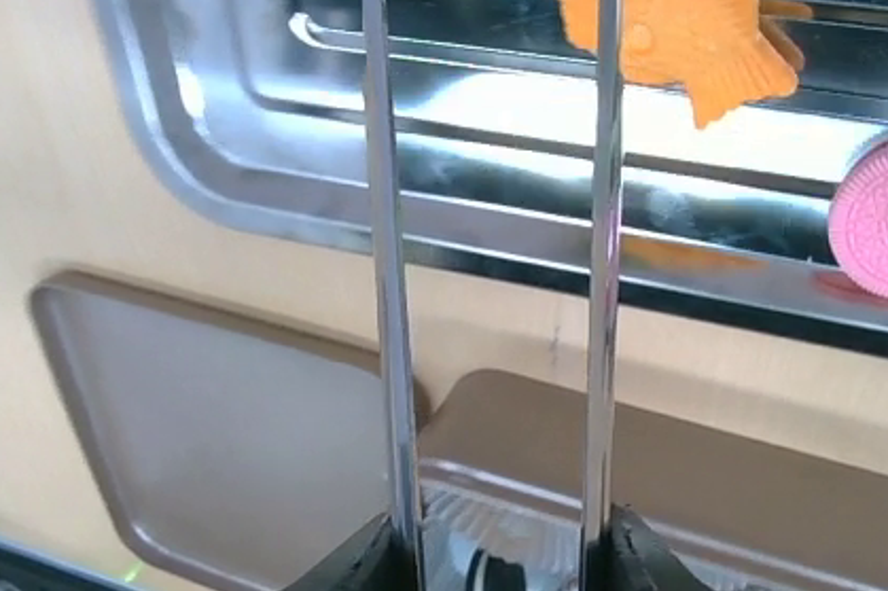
**Question:** Which answer, right or left, is the true side of the gripper where the fish-shaped orange cookie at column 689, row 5 sits in the camera view?
**Answer:** right

**Question:** If the centre marker had to be moved to sit on the fish-shaped orange cookie, should the marker go right or left?
**Answer:** right

